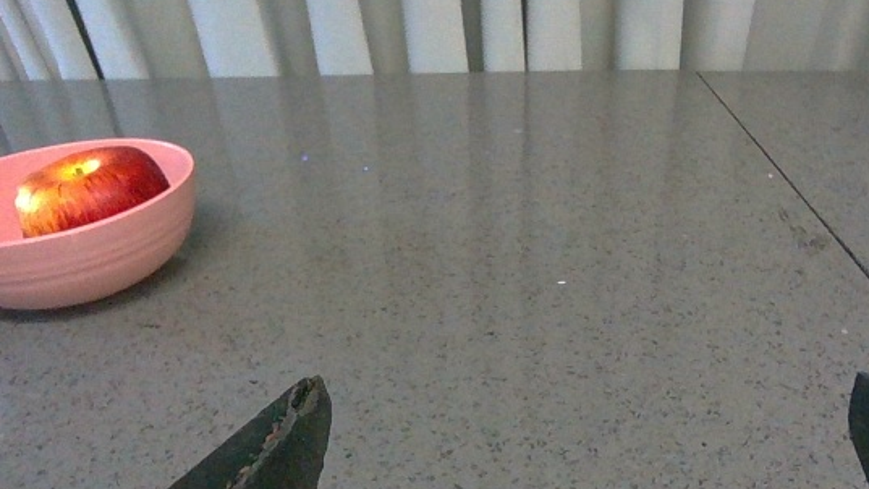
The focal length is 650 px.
**With 10 cm more along my pointing direction, would I still be short of the apple? (yes/no)**
yes

**Is the apple rightward of where the gripper currently is? (yes/no)**
no

